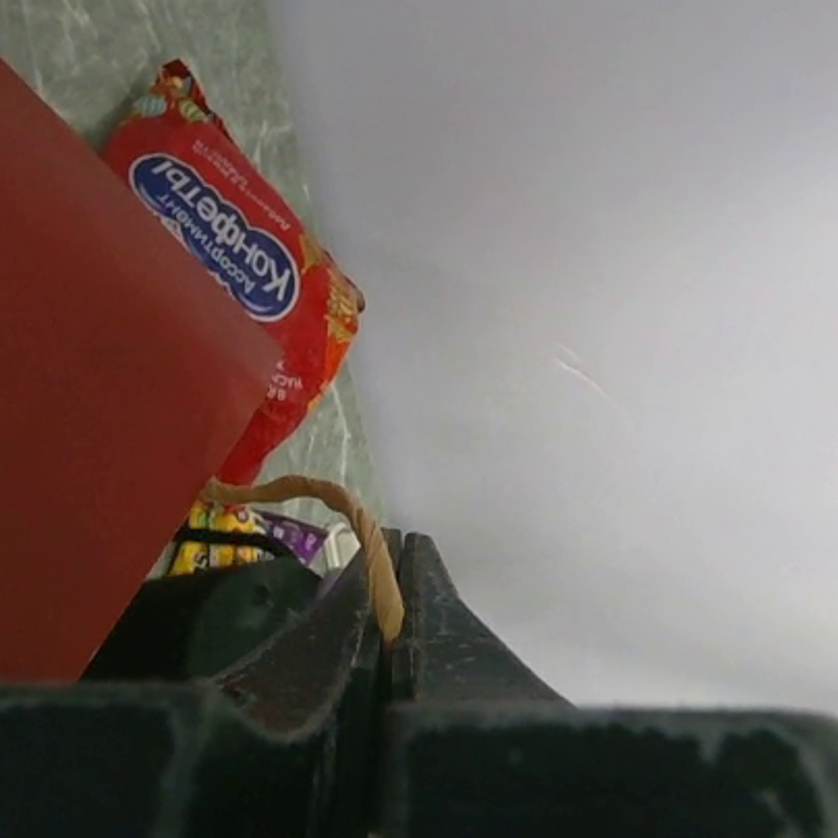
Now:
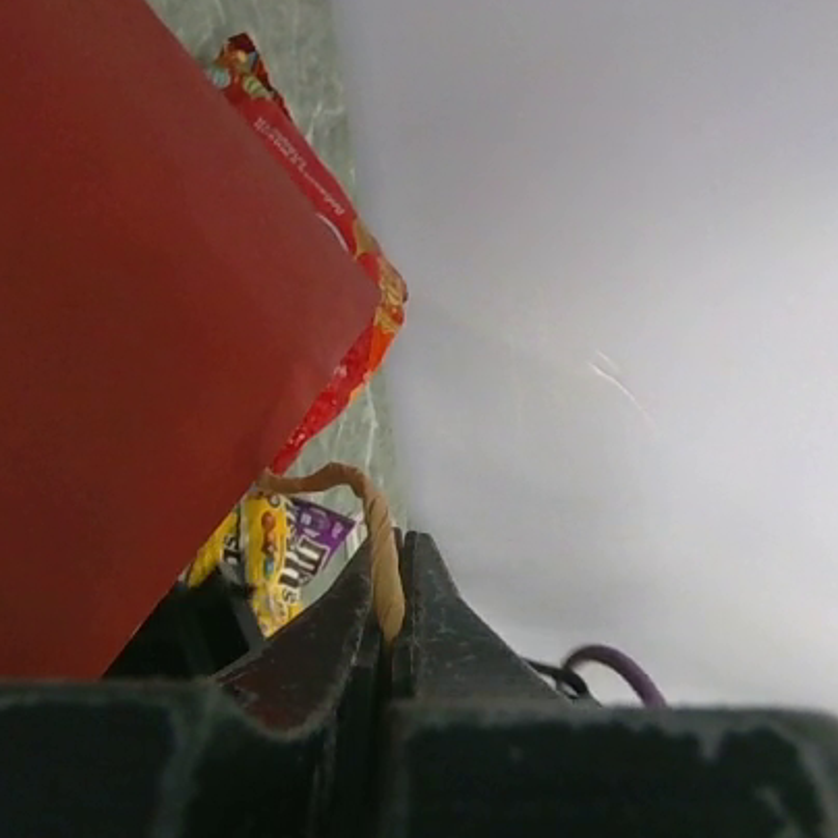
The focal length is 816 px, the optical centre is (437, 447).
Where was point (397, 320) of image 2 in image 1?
[351, 329]
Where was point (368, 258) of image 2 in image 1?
[317, 270]
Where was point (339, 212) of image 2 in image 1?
[284, 227]
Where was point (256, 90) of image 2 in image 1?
[193, 114]
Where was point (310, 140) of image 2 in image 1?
[256, 158]
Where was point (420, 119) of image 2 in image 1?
[367, 129]
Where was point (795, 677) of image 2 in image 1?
[787, 655]
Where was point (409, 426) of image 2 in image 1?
[385, 433]
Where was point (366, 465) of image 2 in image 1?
[341, 477]
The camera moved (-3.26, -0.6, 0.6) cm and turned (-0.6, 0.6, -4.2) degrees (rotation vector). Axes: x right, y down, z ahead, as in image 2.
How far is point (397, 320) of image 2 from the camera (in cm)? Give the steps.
Match in image 1: (351, 329)
Lens distortion: small
Without the rotation = (351, 329) rotated by (0.6, -0.6, 4.2) degrees = (351, 314)
Shift in x = 351 - 397 = -46 px
Pixels from centre = 351 - 437 = -86 px
Depth = (focal length * move right - pixels from centre * move ahead) / shift = (816 * (-3.26) - (-86) * 0.6) / (-46) = (-2660.16 - (-51.6)) / (-46) = -2608.56 / (-46) = 56.7 cm
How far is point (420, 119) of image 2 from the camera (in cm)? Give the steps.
Match in image 1: (367, 129)
Lens distortion: small
Without the rotation = (367, 129) rotated by (0.6, -0.6, 4.2) degrees = (382, 114)
Shift in x = 382 - 420 = -38 px
Pixels from centre = 382 - 437 = -55 px
Depth = (focal length * move right - pixels from centre * move ahead) / shift = (816 * (-3.26) - (-55) * 0.6) / (-38) = (-2660.16 - (-33)) / (-38) = -2627.16 / (-38) = 69.1 cm
